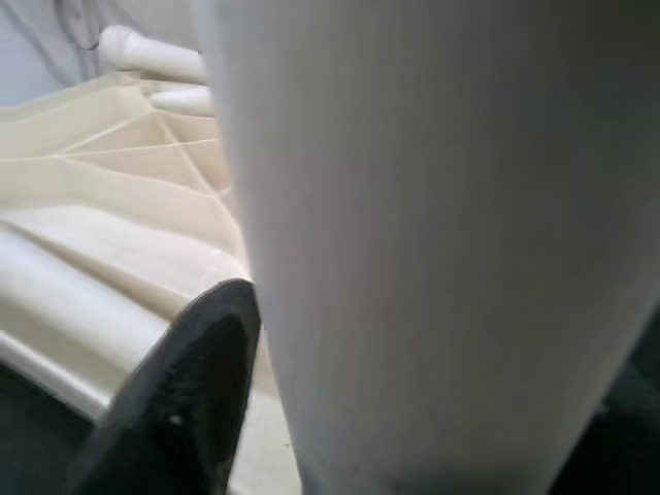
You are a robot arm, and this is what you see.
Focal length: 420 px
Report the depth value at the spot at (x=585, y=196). 4.6 cm.
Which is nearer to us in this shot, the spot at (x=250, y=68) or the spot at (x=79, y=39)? That's the spot at (x=250, y=68).
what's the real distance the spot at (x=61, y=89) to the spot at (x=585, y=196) That's roughly 46.1 cm.
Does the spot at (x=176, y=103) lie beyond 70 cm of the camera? no
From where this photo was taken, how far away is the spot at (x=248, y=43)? 4.9 cm.
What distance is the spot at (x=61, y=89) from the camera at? Roughly 38.6 cm.
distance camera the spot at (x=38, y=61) Estimated at 41.3 cm.
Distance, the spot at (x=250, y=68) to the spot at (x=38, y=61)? Estimated: 48.6 cm.
